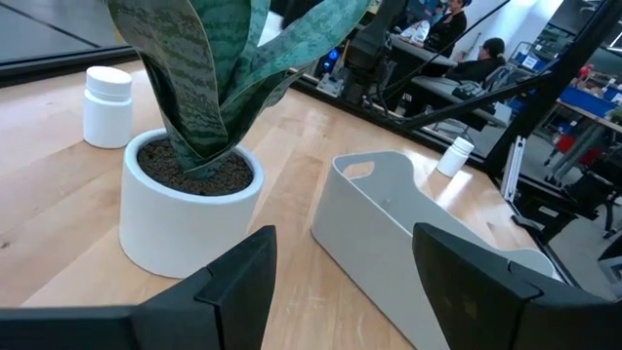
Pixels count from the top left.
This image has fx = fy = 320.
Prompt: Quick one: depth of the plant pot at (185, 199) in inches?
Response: 7.7

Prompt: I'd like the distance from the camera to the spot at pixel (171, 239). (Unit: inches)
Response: 8.3

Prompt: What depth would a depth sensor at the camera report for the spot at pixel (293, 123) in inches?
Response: 21.9

